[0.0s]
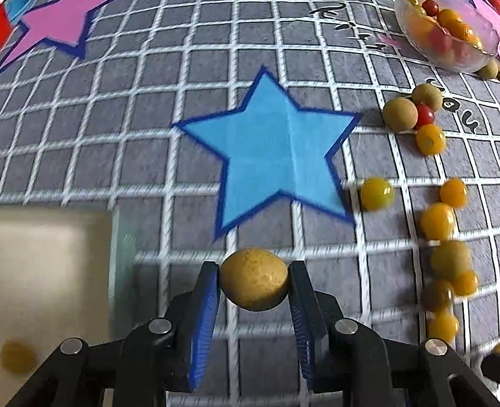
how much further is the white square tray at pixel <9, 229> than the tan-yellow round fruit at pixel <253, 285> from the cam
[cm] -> 6.0 centimeters
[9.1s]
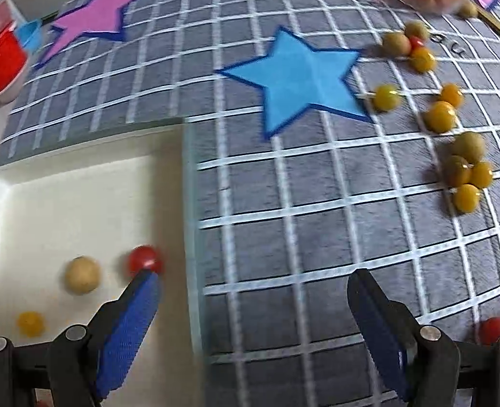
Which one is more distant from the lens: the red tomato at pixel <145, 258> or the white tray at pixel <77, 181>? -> The white tray
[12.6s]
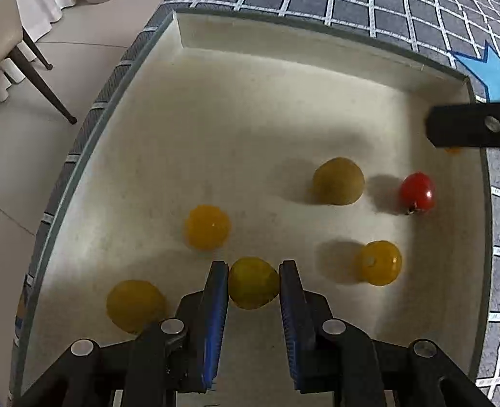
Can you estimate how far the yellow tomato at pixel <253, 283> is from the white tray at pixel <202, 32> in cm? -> 16.7 centimeters
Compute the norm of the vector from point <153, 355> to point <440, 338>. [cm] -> 14.2 centimeters
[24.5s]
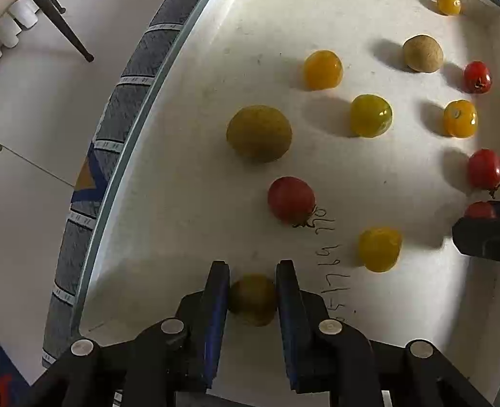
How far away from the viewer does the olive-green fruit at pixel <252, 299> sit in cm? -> 10.9 centimeters
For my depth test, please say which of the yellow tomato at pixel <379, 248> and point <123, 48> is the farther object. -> Point <123, 48>
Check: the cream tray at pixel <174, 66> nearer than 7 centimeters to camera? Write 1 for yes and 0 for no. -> 0
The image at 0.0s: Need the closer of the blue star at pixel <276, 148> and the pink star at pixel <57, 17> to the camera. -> The blue star
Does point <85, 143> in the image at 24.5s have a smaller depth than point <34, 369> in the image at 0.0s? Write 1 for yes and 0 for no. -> 0
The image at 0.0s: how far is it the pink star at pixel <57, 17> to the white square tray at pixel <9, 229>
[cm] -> 27.4 centimeters
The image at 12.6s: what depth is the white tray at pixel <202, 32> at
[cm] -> 18.0 centimeters
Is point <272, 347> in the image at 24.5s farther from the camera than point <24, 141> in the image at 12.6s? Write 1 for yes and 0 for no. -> 0
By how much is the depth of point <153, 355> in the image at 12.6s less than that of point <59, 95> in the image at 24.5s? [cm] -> 71.0 centimeters
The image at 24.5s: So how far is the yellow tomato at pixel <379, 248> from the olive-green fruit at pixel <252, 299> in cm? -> 5.6 centimeters
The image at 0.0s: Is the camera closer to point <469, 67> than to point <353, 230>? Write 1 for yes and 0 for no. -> 0
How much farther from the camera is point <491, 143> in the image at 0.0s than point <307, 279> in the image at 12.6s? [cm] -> 6.3 centimeters
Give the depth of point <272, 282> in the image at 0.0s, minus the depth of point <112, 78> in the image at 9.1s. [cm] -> -14.7 centimeters
